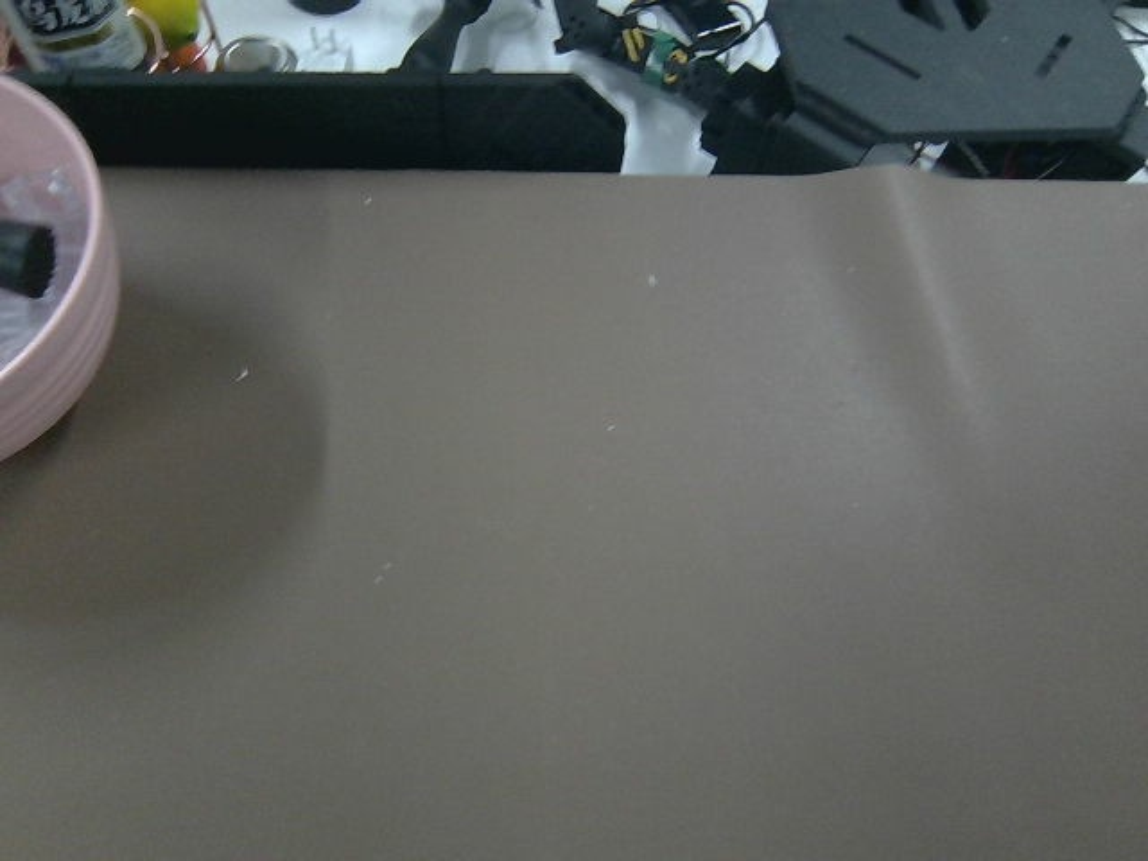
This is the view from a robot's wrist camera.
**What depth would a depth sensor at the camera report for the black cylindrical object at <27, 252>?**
about 327 mm

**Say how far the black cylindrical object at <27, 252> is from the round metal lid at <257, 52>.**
about 293 mm

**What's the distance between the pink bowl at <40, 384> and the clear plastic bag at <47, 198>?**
about 96 mm

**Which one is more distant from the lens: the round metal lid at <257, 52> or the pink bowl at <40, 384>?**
the round metal lid

